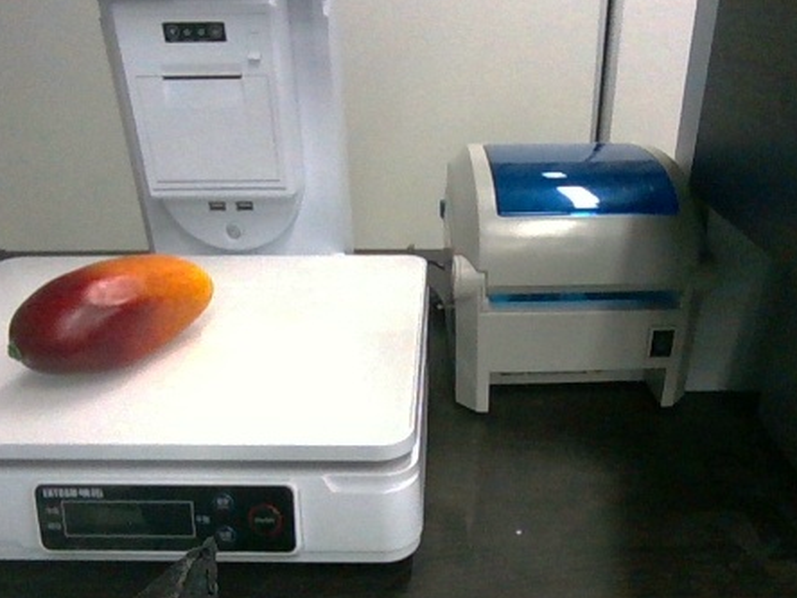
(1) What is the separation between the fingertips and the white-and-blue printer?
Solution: The gap from the gripper tips to the white-and-blue printer is around 41.4 cm.
